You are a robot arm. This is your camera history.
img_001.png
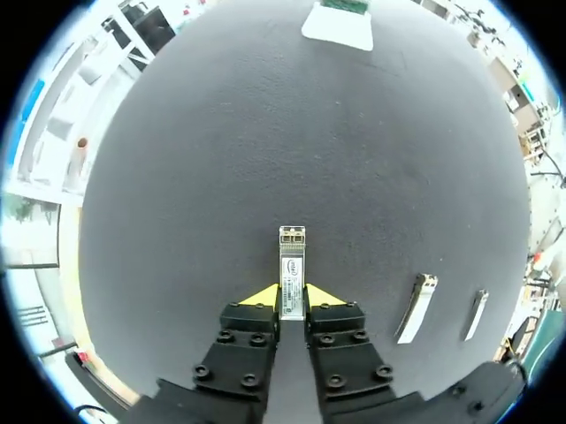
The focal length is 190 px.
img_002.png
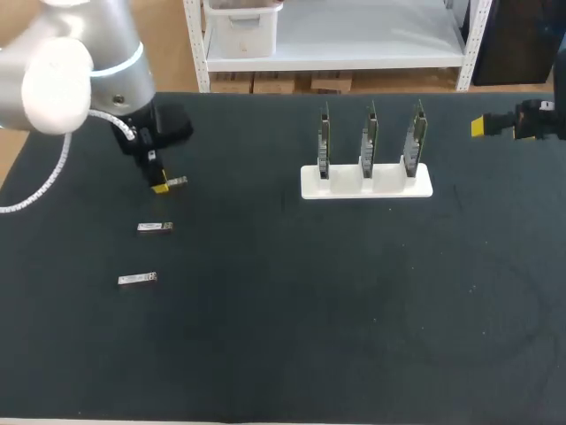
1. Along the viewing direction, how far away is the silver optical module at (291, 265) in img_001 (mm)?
100mm
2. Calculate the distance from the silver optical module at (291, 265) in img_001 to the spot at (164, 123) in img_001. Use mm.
160mm
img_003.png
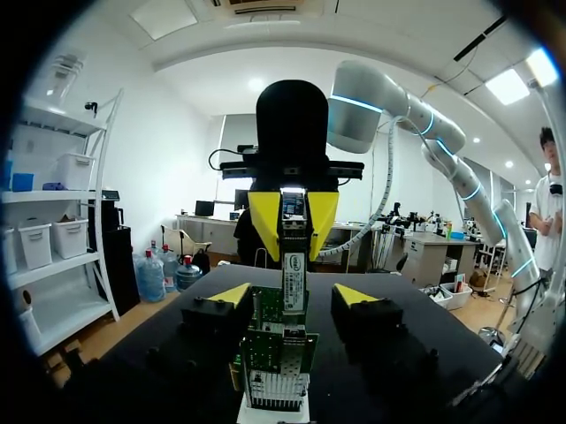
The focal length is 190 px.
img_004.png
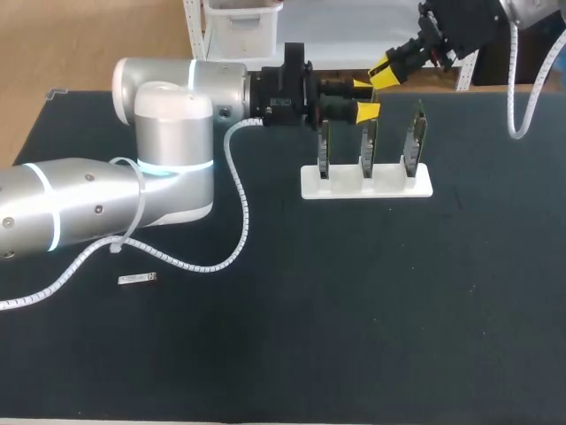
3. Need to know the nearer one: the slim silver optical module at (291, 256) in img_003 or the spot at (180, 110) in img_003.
the slim silver optical module at (291, 256) in img_003
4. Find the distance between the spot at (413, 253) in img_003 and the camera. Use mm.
1649mm
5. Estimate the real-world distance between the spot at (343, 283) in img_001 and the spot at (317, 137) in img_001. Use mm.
99mm
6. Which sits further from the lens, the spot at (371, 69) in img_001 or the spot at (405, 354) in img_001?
the spot at (371, 69) in img_001
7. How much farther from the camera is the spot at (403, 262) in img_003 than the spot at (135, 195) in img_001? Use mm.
1212mm
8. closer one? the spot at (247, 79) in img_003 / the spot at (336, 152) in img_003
the spot at (247, 79) in img_003
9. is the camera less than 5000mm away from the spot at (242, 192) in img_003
yes
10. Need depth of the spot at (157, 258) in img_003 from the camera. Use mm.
1414mm
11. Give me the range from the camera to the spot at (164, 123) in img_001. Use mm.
124mm
